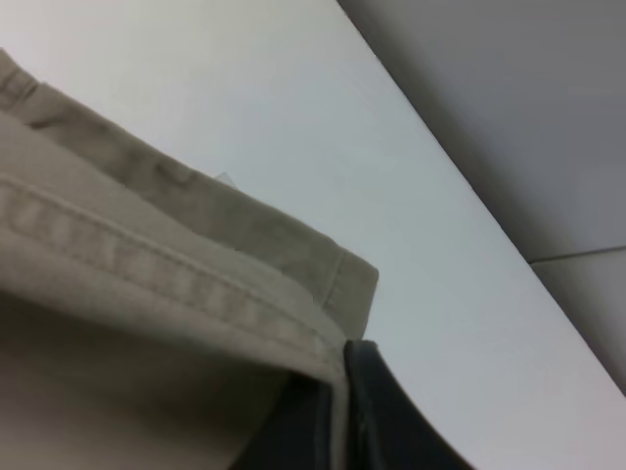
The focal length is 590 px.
How far away from the viewer does the point at 346,200 sit in mm? Number only. Answer: 300
How far away from the viewer does the point at 429,43 sit in mm? Number only. Answer: 304
How far away from the viewer does the point at 71,142 sit in mm? Number only. Answer: 249
